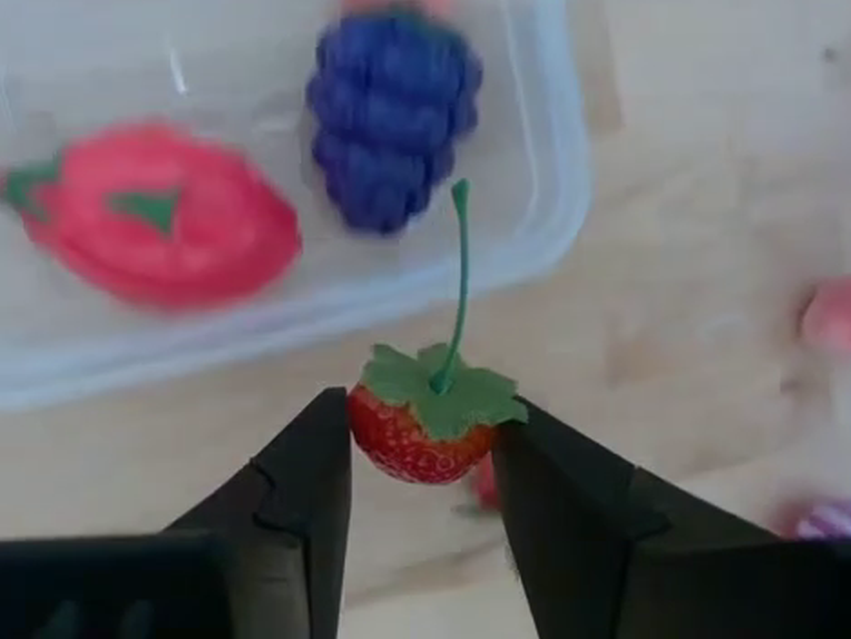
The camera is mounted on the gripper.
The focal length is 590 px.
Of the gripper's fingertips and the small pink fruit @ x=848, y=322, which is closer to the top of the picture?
The small pink fruit @ x=848, y=322 is nearer the top of the picture than the gripper's fingertips.

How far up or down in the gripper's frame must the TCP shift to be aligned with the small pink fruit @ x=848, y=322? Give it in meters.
Move the gripper 0.021 meters down.

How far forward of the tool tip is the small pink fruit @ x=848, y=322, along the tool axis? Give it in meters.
The small pink fruit @ x=848, y=322: 0.113 meters.

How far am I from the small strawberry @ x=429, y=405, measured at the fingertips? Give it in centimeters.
Around 1.9 centimeters, I'd say.

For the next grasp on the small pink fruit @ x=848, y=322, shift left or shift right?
From what I can see, right.

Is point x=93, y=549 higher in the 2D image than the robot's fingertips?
No.

